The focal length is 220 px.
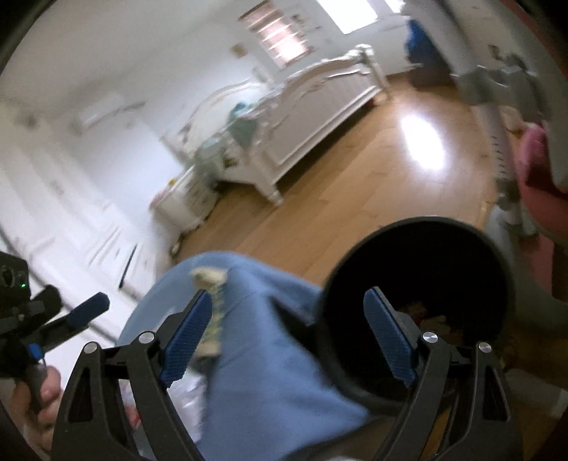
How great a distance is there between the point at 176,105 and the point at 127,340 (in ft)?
11.636

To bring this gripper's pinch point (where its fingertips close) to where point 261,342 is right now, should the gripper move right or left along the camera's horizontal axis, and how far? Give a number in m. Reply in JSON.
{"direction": "left", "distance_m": 0.024}

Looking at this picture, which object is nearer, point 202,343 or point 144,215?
point 202,343

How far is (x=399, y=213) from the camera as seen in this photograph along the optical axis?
92.5 centimetres

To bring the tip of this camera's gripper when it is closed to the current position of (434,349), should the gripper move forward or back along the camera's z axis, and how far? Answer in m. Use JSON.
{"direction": "back", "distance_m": 0.071}

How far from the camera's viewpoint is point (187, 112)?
2.817 meters

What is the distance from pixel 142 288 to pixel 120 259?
391 millimetres

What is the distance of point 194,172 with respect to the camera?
8.633 ft

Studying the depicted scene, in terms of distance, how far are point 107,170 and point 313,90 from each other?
2507mm

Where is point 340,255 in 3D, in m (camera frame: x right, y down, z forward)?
(0.248, 0.086, 0.986)

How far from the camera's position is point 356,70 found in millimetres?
1687

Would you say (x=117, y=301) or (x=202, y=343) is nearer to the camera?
(x=202, y=343)

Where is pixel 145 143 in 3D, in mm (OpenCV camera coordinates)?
(-2063, -1354, 2514)

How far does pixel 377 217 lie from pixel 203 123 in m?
3.108

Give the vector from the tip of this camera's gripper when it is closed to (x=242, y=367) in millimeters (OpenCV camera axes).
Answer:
(-42, 85, 45)

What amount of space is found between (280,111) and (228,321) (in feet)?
5.187

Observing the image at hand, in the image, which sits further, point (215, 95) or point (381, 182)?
point (215, 95)

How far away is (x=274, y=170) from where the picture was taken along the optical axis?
62.62 inches

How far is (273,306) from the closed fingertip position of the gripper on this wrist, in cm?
11.0

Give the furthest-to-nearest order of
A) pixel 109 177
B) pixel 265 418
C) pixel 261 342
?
pixel 109 177, pixel 261 342, pixel 265 418

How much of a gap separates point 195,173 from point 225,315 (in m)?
2.812

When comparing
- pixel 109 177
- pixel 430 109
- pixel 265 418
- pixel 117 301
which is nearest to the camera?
pixel 265 418

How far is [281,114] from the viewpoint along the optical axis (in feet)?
4.773

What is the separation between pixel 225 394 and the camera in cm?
16.3

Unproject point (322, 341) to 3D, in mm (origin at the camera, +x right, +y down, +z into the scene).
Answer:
(46, 134, 255)

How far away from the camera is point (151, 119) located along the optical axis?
2.572m

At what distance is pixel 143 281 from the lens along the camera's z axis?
3.990ft
